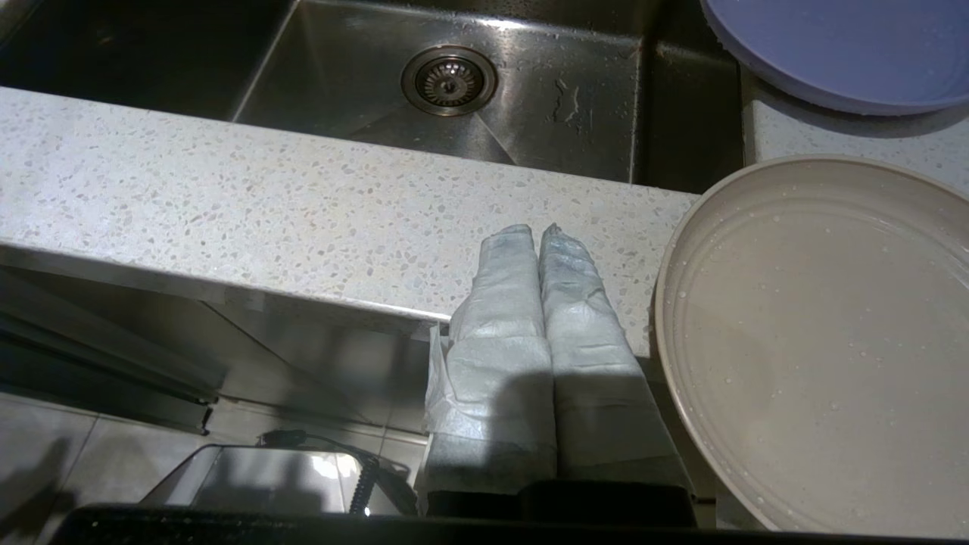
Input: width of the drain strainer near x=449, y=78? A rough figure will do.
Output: 12 centimeters
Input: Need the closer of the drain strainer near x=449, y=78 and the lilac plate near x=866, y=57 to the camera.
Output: the lilac plate
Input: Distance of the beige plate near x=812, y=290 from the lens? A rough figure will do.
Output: 26 centimeters
